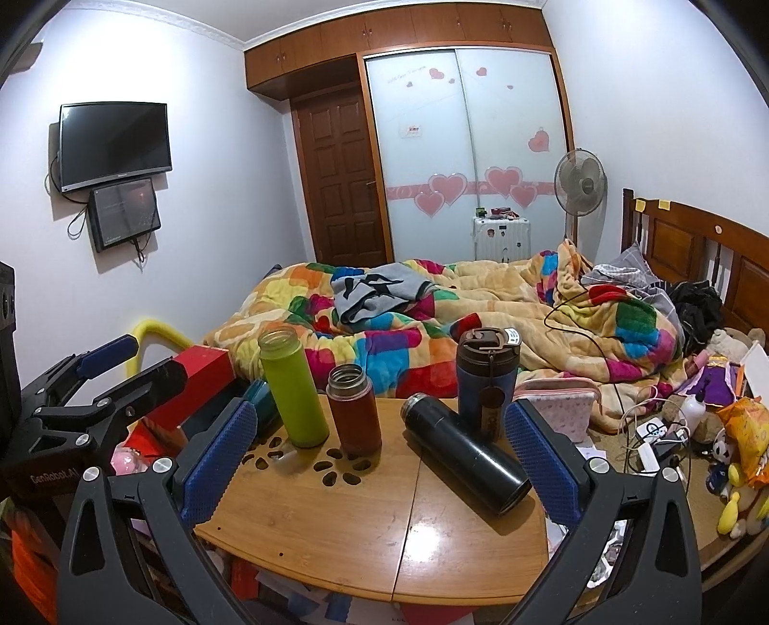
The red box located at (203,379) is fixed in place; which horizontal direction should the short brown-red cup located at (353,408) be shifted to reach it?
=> left
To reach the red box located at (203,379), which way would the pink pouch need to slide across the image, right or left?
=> left
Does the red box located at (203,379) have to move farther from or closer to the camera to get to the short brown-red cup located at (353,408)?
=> closer
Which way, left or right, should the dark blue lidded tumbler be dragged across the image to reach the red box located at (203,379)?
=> left
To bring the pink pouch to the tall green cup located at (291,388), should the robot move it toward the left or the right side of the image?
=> left
